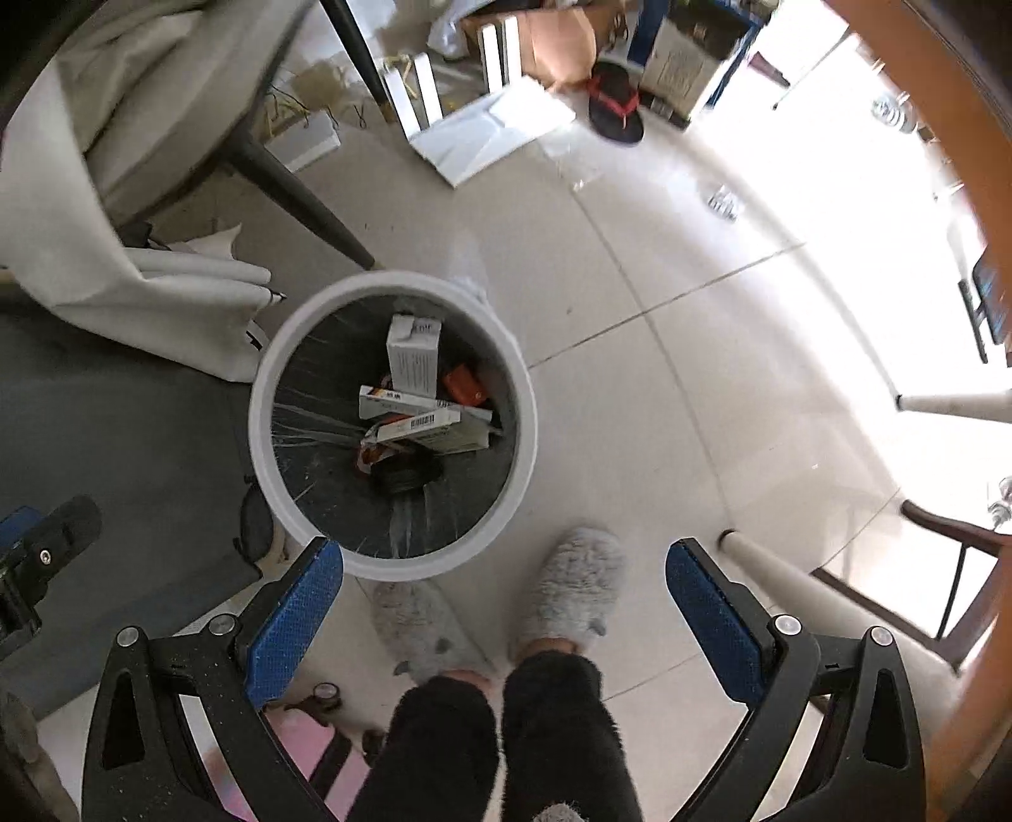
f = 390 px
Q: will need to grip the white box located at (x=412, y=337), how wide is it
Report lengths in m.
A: Roughly 0.044 m.
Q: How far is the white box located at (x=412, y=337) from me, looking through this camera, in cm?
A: Roughly 31.9 cm.
